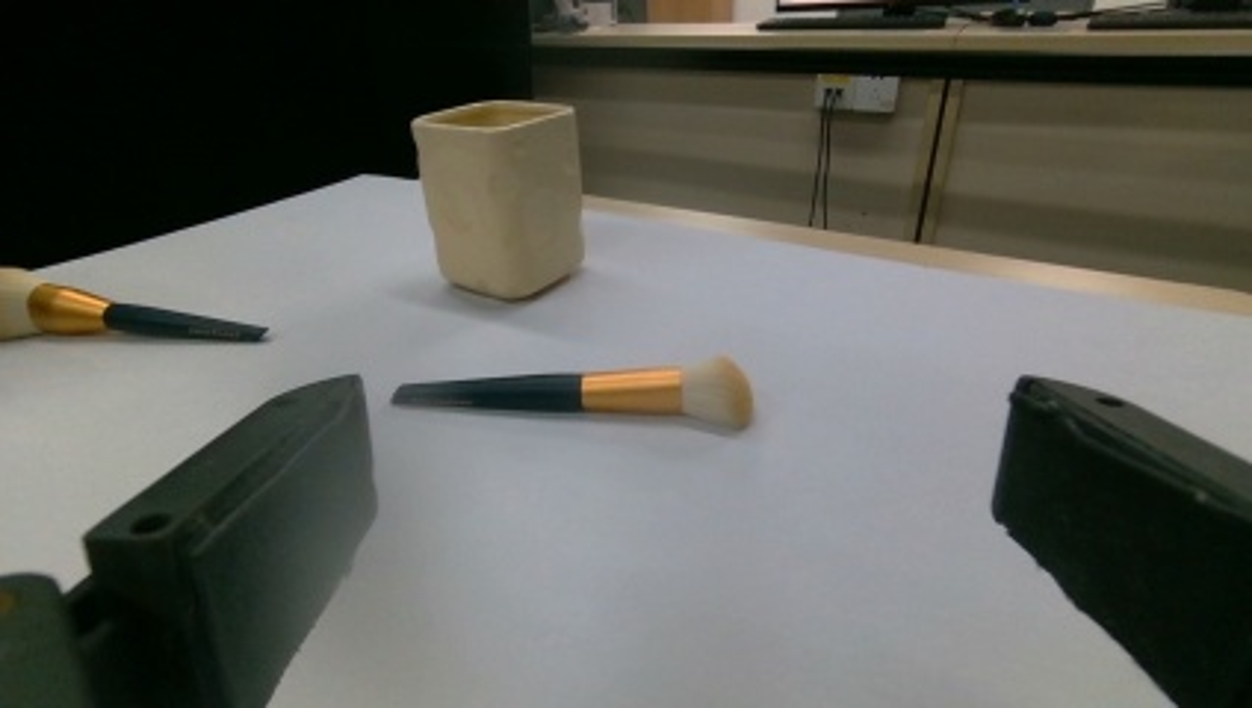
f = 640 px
Operator: Reading the image from its top edge downward, does the gold ferrule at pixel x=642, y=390 come after the cup?
Robot: yes
Operator: Scanning this photo from bottom to top, which do you reach first, the cup or the gold ferrule?
Robot: the gold ferrule
